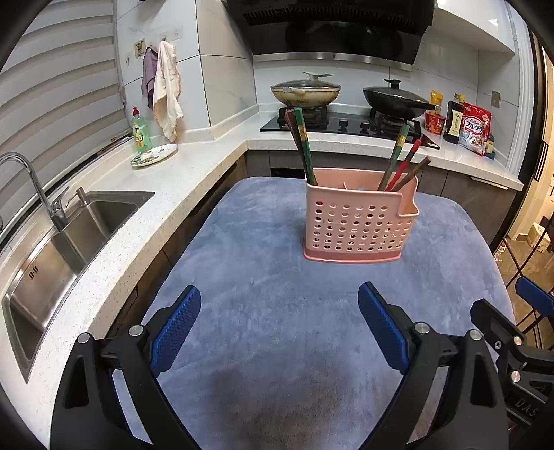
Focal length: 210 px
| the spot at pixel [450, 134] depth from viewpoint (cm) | 72.5 |
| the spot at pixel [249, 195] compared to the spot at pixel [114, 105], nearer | spot at pixel [249, 195] |
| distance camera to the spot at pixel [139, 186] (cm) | 52.0 |
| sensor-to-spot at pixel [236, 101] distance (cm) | 89.0 |
